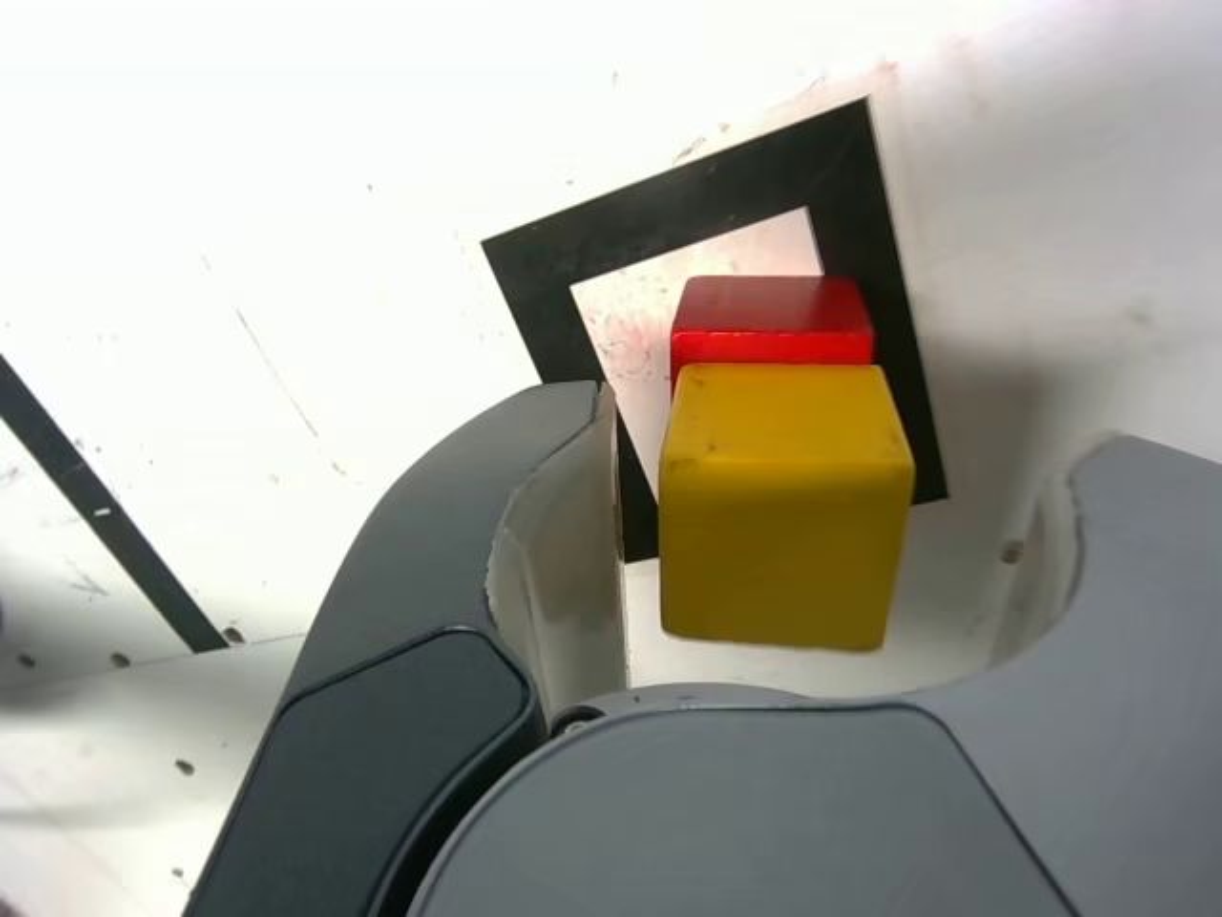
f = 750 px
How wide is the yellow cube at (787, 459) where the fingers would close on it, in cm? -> 3.9 centimeters
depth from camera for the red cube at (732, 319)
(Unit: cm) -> 15.7 centimeters
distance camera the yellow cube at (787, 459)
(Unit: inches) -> 4.7 inches
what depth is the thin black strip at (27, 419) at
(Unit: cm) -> 25.2 centimeters
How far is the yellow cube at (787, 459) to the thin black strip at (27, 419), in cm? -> 26.2 centimeters
